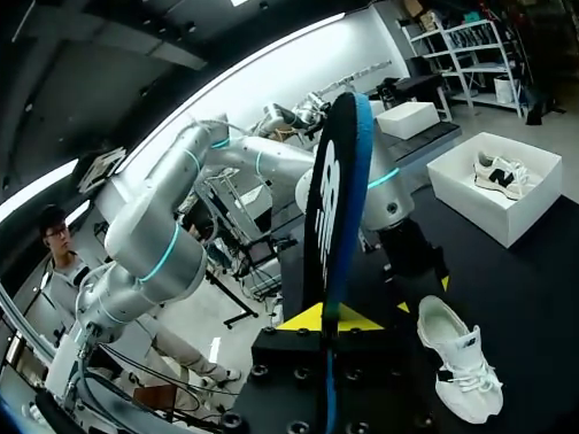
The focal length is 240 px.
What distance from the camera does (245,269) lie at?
2133mm

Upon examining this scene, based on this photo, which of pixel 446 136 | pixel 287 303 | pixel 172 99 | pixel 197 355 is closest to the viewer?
pixel 287 303

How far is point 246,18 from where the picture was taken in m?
3.404

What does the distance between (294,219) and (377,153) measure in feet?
3.255

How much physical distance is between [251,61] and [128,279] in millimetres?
4626

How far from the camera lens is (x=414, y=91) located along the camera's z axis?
9.064ft

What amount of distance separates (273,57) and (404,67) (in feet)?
8.488

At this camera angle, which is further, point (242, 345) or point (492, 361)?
point (242, 345)

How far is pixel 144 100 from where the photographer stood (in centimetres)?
399.6

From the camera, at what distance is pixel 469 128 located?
8.100 ft

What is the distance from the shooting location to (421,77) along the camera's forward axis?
9.850 ft

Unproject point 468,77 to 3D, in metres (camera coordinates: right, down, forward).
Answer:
(2.917, -2.443, 2.752)

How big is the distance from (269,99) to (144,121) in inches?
108.81

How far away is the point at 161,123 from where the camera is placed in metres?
4.196

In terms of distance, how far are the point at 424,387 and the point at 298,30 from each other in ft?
16.407

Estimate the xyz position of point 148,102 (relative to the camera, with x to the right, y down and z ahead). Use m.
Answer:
(-3.066, -2.323, 4.037)

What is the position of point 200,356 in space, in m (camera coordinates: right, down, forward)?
(-0.686, 0.990, 1.456)

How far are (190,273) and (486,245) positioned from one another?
0.701 m

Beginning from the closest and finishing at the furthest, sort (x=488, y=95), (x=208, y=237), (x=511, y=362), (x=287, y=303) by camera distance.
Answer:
1. (x=511, y=362)
2. (x=287, y=303)
3. (x=208, y=237)
4. (x=488, y=95)

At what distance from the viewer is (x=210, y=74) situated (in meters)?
3.925

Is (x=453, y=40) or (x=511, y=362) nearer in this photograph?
(x=511, y=362)

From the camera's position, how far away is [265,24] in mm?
3495

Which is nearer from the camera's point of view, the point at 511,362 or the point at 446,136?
the point at 511,362
